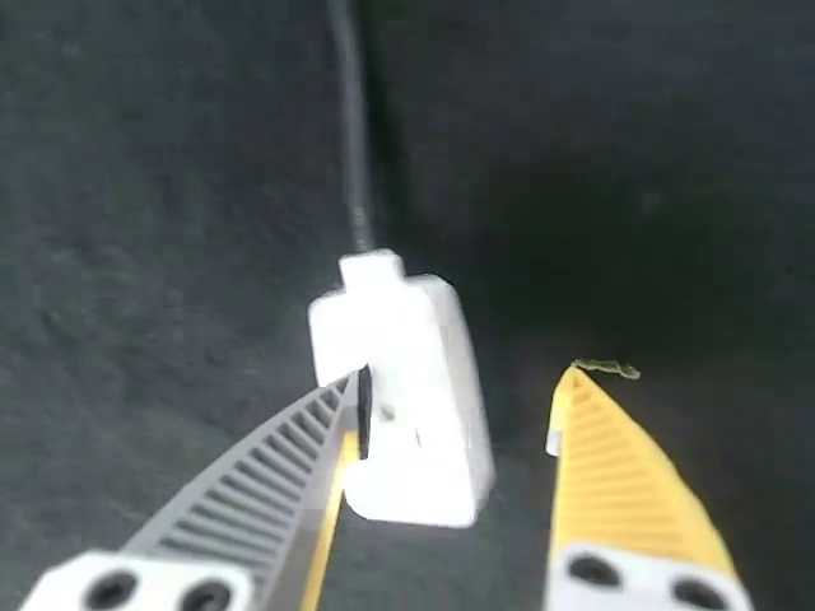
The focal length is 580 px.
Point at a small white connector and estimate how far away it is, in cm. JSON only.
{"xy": [428, 470], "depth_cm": 12.9}
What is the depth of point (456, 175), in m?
0.131
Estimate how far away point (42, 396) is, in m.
0.171
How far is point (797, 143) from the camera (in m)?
0.115
